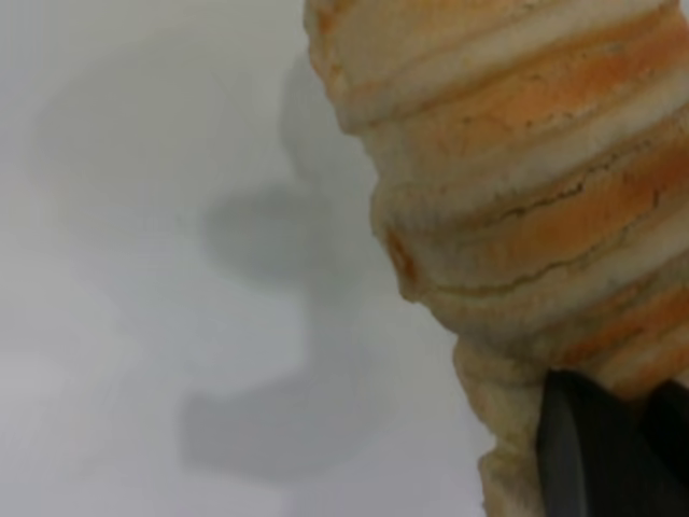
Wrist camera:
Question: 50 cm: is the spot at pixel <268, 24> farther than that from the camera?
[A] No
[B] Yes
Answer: A

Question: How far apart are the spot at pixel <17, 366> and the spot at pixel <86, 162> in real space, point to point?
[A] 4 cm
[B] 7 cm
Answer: B

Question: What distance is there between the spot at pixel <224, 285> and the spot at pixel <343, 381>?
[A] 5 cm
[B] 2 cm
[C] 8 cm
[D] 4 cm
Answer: A

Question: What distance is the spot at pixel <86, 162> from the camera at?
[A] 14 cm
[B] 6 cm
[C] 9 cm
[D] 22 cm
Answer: D

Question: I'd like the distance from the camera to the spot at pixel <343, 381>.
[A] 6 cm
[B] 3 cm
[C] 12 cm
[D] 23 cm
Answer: D

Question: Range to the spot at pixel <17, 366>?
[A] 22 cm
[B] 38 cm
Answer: A

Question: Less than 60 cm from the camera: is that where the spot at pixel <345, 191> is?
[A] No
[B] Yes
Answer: B

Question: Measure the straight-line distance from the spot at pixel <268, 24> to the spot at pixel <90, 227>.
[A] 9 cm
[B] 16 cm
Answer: A

